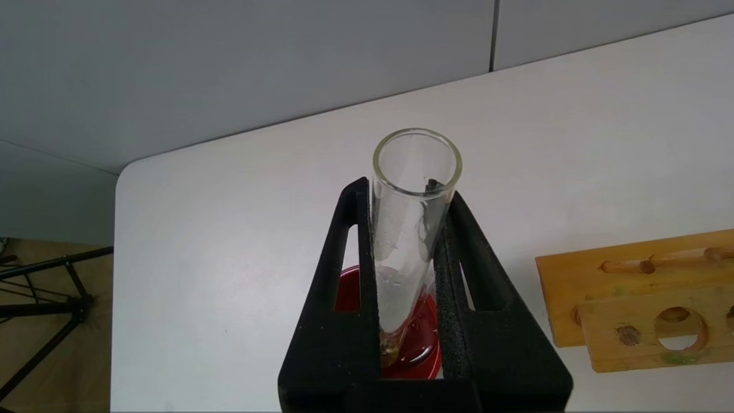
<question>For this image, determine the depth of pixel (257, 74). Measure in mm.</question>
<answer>~292 millimeters</answer>
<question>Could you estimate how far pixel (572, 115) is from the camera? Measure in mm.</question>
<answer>~309 millimeters</answer>
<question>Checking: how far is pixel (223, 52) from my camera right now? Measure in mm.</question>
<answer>~261 millimeters</answer>
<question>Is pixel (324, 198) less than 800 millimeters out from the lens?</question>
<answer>Yes</answer>
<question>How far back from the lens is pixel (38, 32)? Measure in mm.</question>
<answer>~223 millimeters</answer>
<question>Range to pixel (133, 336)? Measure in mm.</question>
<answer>~366 millimeters</answer>
